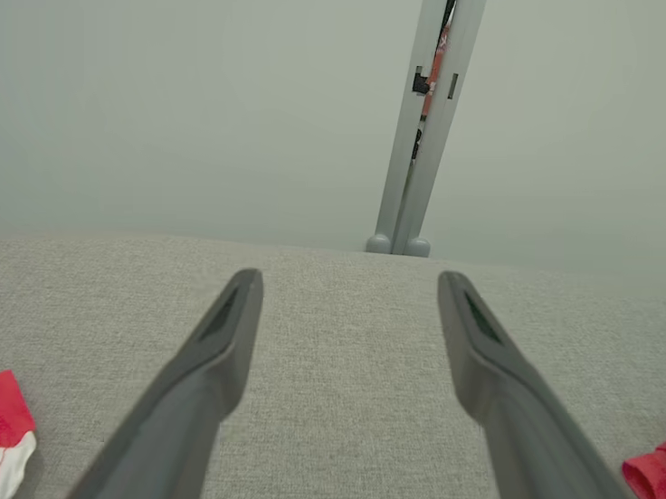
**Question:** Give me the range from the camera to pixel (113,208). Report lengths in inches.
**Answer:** Roughly 26.7 inches

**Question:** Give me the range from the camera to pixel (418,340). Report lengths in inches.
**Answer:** Roughly 11.7 inches

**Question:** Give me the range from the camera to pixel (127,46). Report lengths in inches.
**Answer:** Roughly 22.5 inches

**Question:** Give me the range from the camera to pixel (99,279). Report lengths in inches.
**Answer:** Roughly 12.5 inches

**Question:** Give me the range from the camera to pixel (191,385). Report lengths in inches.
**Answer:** Roughly 2.8 inches

